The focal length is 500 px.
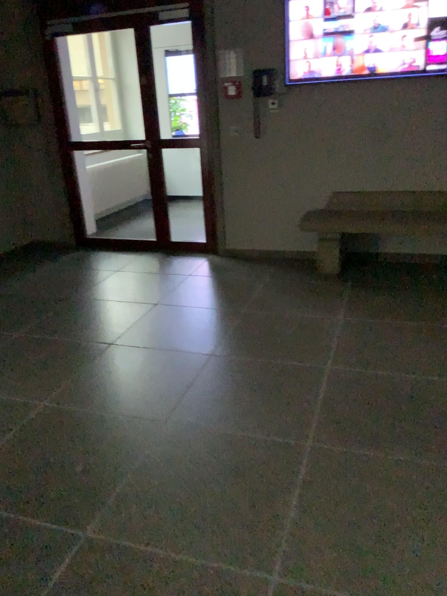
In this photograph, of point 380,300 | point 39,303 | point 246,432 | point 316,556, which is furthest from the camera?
point 39,303

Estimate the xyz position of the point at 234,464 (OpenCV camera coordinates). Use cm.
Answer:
(5, 69, 208)

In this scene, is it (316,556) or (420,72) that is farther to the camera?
(420,72)

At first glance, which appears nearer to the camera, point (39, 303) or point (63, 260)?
point (39, 303)

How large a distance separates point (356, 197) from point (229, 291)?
138 cm

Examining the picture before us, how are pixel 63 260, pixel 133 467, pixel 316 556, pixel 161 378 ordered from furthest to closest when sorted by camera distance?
pixel 63 260, pixel 161 378, pixel 133 467, pixel 316 556

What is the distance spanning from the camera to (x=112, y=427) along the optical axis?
2.38 m

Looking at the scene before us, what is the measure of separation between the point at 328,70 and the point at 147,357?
269 centimetres

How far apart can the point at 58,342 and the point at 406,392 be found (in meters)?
2.15

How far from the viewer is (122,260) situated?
192 inches

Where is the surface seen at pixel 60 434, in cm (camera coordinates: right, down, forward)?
(-76, 64, 234)

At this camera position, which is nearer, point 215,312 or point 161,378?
point 161,378

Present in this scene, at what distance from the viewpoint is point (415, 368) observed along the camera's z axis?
2.66 m

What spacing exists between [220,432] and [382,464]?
0.71 m

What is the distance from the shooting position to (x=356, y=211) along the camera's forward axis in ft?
13.5

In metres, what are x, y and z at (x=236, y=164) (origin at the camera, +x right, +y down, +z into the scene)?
(0.12, -1.22, 4.54)

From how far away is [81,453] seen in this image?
2.21 metres

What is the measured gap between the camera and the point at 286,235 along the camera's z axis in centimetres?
459

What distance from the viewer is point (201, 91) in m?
4.46

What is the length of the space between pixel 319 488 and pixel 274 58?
345 centimetres

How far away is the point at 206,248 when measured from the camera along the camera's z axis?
4971 millimetres

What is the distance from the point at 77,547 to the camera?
1.74 meters

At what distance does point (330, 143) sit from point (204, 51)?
1370 mm
